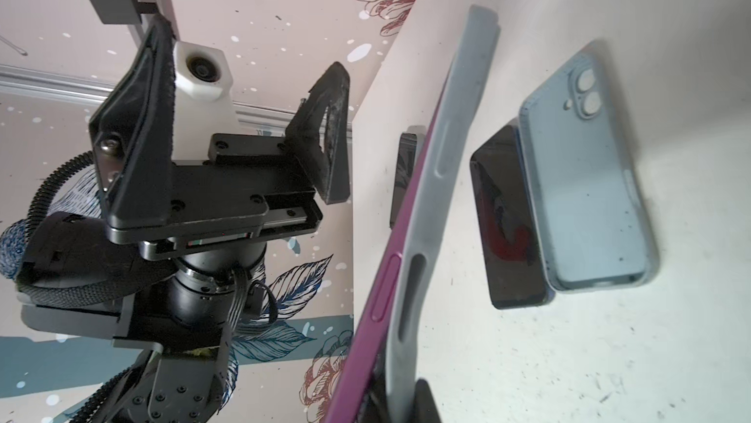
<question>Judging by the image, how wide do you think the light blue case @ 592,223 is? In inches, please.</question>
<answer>3.0 inches</answer>
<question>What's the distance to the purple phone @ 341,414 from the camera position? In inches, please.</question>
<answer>3.2 inches</answer>
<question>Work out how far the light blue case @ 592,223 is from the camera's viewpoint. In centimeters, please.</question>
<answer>22.4 centimeters</answer>
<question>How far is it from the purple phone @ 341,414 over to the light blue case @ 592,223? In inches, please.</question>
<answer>8.2 inches</answer>
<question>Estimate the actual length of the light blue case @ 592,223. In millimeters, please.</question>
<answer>154 millimeters</answer>
